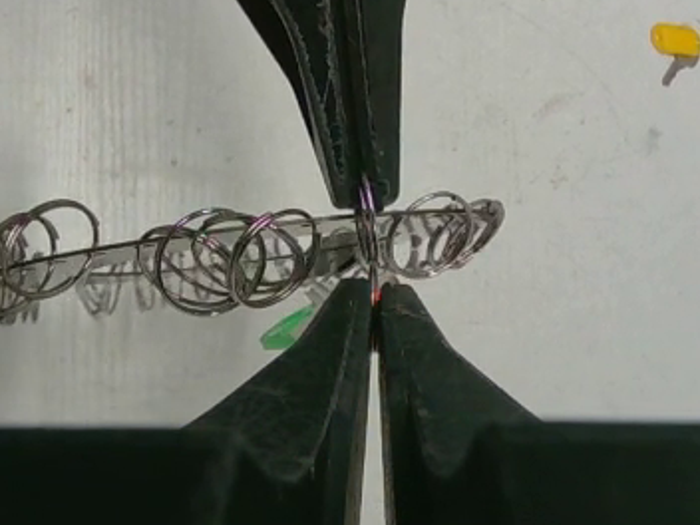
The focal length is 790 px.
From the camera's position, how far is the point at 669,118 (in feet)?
1.76

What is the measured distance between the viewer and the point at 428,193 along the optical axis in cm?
43.3

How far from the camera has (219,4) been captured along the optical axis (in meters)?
0.39

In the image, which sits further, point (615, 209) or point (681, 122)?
point (681, 122)

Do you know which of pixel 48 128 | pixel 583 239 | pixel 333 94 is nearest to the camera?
pixel 333 94

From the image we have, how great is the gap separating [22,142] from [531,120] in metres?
0.29

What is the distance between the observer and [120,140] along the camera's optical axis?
0.36m

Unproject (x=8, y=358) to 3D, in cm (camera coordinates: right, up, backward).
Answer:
(-13.8, -3.9, -32.7)

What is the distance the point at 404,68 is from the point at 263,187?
11.4cm

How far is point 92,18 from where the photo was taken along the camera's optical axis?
0.36m

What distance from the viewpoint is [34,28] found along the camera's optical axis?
0.34 m

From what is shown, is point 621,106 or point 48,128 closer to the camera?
point 48,128

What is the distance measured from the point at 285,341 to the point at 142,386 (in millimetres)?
71

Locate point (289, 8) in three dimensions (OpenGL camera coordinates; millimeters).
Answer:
(-10, 41, -125)

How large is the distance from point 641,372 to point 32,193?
1.219ft

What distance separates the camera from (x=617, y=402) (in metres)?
0.48

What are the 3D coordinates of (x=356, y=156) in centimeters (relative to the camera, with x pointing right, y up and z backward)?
(0.1, 2.0, -14.5)

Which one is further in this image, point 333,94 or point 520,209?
point 520,209

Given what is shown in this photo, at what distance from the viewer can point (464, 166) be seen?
44.8 cm

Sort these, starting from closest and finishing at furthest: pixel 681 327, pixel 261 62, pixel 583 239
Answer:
pixel 261 62, pixel 583 239, pixel 681 327

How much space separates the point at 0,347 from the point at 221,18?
0.18 metres

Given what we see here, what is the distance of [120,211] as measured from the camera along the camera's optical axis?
0.35m

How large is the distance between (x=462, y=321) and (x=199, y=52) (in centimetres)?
19.9
